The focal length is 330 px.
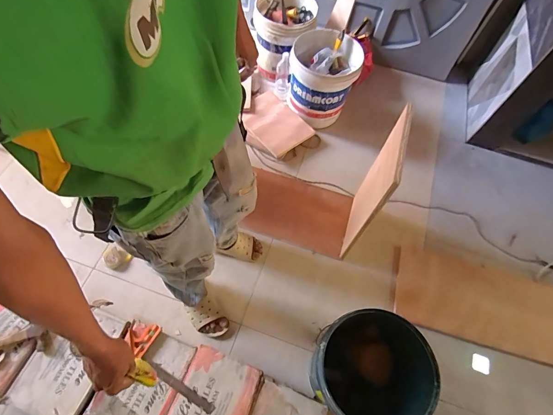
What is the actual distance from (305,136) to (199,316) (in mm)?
952

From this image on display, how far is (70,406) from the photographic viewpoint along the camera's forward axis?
0.85 m

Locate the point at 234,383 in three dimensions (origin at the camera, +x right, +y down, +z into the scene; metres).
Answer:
(-0.124, 0.511, 0.931)

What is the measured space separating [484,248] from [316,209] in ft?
2.32

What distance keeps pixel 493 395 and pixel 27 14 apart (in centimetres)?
153.4

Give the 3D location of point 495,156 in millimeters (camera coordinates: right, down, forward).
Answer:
(1070, -245, 1706)

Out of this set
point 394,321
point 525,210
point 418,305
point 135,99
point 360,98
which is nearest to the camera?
point 135,99

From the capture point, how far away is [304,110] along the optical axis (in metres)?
1.60

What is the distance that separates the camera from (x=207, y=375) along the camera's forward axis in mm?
935

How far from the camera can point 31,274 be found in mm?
328

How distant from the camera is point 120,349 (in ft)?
1.69

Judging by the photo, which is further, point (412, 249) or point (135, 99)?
point (412, 249)

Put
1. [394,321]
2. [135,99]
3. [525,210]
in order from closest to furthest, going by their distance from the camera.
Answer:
[135,99], [394,321], [525,210]

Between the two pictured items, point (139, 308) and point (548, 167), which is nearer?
point (139, 308)

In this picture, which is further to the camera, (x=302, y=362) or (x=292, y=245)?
(x=292, y=245)

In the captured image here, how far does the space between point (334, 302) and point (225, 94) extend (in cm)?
103.8

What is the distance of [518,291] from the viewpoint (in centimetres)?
131.0

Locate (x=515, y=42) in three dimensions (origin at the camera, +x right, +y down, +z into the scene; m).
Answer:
(1.079, -0.740, 1.608)

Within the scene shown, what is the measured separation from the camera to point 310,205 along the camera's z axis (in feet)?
4.73

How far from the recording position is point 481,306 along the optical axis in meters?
1.33

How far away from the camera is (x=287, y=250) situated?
4.495ft

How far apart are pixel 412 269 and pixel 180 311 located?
900 mm

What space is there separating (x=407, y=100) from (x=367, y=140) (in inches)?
11.19
